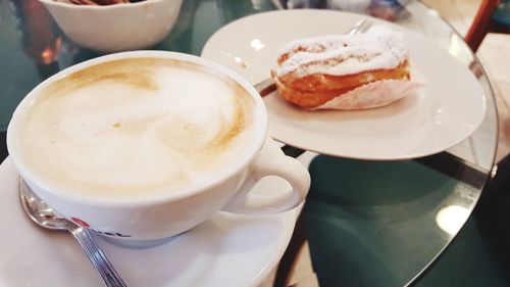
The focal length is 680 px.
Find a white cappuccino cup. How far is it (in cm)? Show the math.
Position in the image: (148, 145)
Opposite edges: (7, 133), (307, 172)
Span in the image = sqrt((307 - 7)^2 + (172 - 133)^2) = 303 px
Real span: about 13.0 cm
Distance = focal length * real span / span in the image = 680 * 13.0 / 303 = 29.2 cm
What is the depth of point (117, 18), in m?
0.393
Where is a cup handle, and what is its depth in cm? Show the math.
Position in the image: (274, 201)
Opposite edges: (223, 210), (305, 168)
Span in the image = sqrt((305 - 223)^2 + (210 - 168)^2) = 92 px
Real span: about 4.0 cm
Distance = focal length * real span / span in the image = 680 * 4.0 / 92 = 29.6 cm
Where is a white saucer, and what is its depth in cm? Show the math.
Position in the image: (355, 128)
Opposite edges: (206, 44), (475, 128)
Span in the image = sqrt((475 - 206)^2 + (128 - 44)^2) = 282 px
Real span: about 17.7 cm
Distance = focal length * real span / span in the image = 680 * 17.7 / 282 = 42.7 cm
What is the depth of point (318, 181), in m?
0.402
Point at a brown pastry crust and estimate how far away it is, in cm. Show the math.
Position in the image: (332, 84)
Opposite edges: (278, 92), (409, 73)
Span in the image = sqrt((409 - 278)^2 + (92 - 73)^2) = 132 px
Real span: about 8.1 cm
Distance = focal length * real span / span in the image = 680 * 8.1 / 132 = 41.7 cm
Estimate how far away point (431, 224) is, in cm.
37.7
